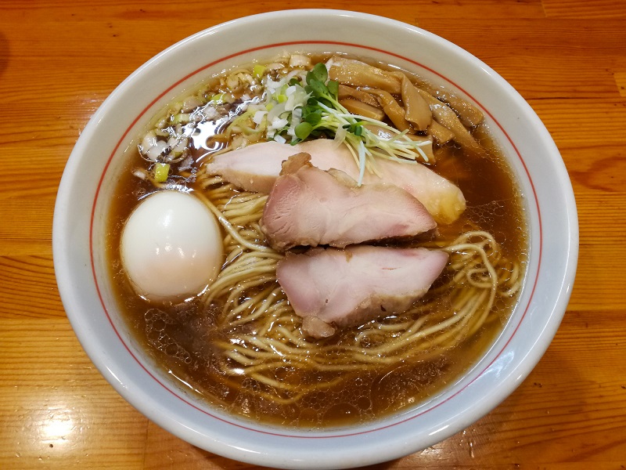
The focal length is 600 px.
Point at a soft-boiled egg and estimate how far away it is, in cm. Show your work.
Position in the image: (170, 247)
Edge pixels: (164, 300), (178, 191)
Apparent size = √((178 − 164)² + (300 − 191)²) = 110 px
True size ≈ 4.9 cm
Depth = focal length × true size / apparent size = 600 × 4.9 / 110 = 26.7 cm
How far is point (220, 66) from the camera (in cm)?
31.1
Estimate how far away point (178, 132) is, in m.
0.307
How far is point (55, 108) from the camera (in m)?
0.338
